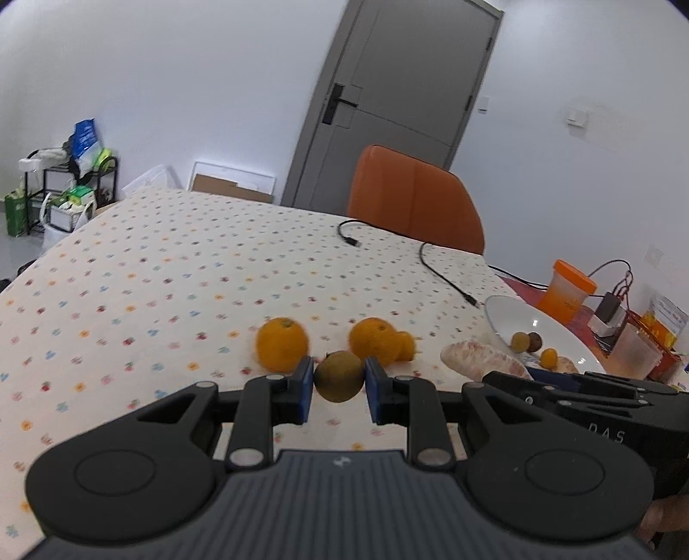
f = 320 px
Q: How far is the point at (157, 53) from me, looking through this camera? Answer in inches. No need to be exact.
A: Around 46 inches
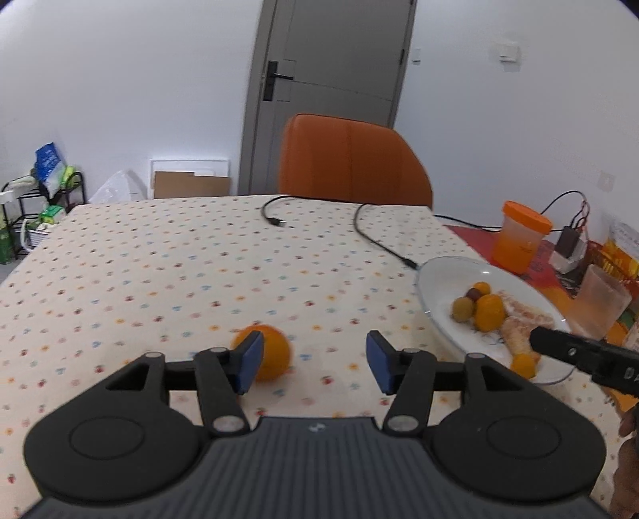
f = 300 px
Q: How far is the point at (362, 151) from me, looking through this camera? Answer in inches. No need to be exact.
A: Around 29 inches
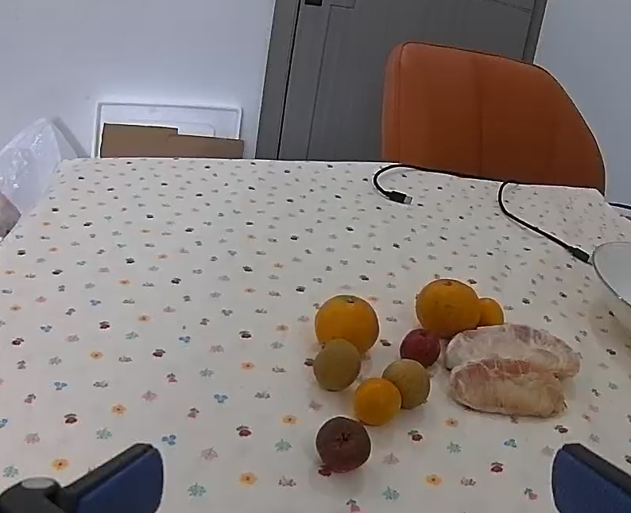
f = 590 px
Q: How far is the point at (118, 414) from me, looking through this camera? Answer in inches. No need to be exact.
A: Around 11 inches
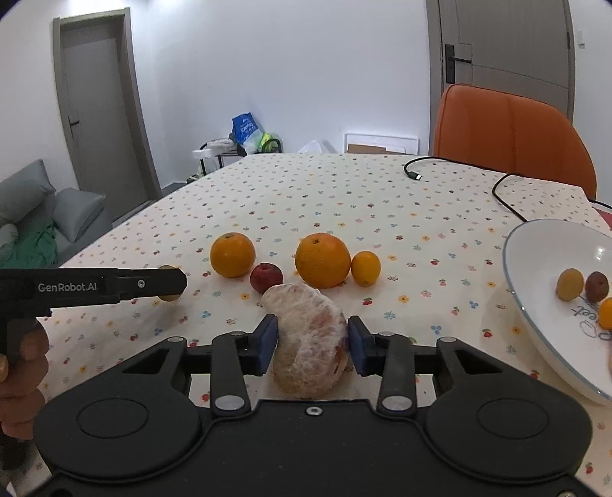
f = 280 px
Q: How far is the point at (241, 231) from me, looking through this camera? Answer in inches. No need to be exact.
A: Around 12 inches
